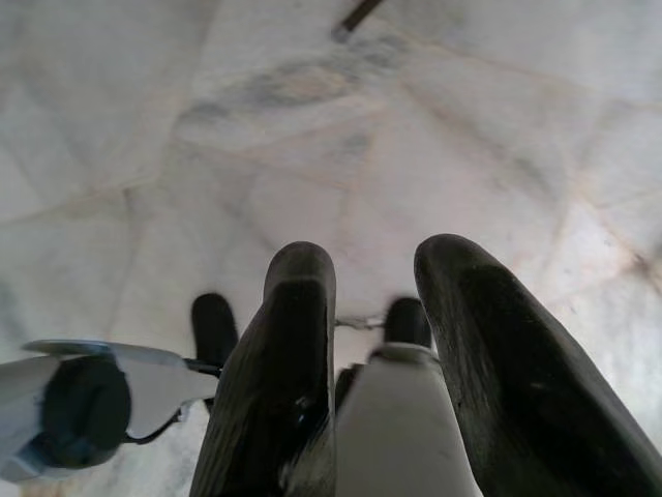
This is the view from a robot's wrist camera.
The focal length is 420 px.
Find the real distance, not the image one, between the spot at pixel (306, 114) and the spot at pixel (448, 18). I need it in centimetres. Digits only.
25.8
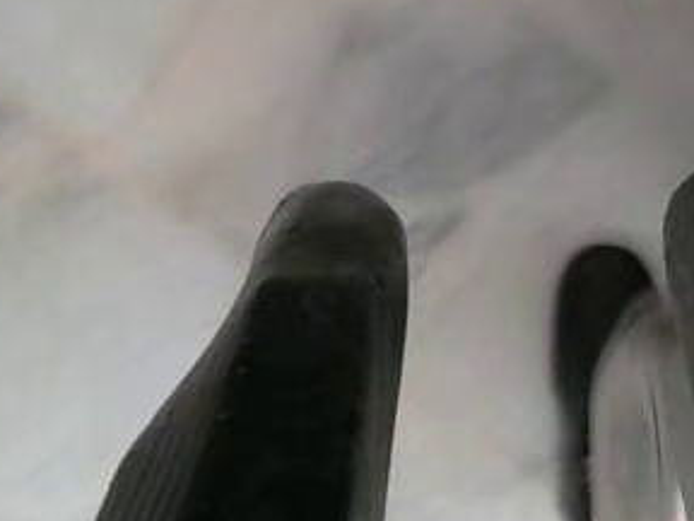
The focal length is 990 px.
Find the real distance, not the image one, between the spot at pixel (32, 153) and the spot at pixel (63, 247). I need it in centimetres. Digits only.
6.5
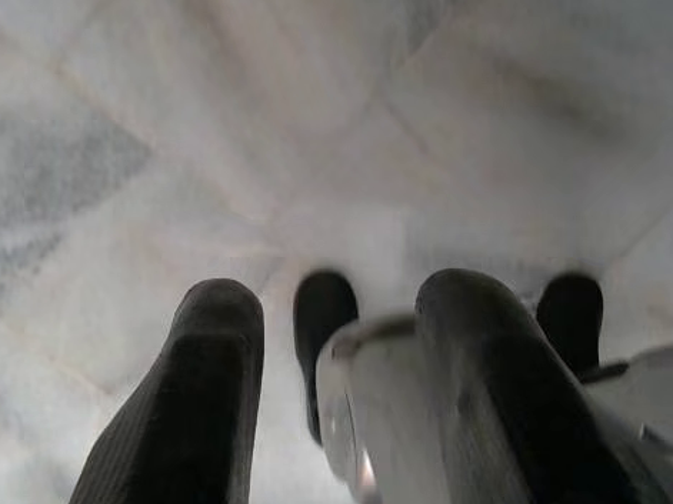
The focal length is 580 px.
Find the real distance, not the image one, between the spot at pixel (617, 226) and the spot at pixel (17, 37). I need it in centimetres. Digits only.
67.1
